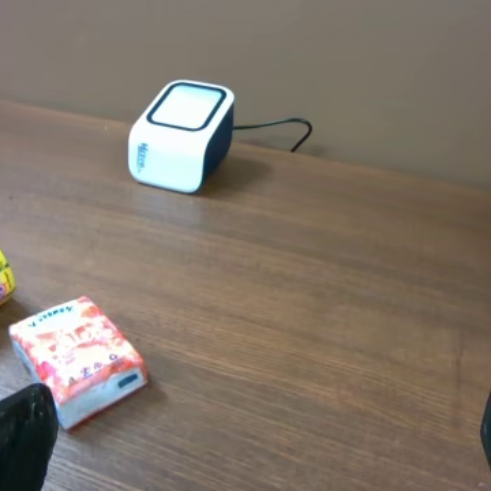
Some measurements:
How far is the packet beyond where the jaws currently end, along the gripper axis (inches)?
The packet: 5.0 in.
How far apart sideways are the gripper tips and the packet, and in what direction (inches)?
4.3 in to the left.
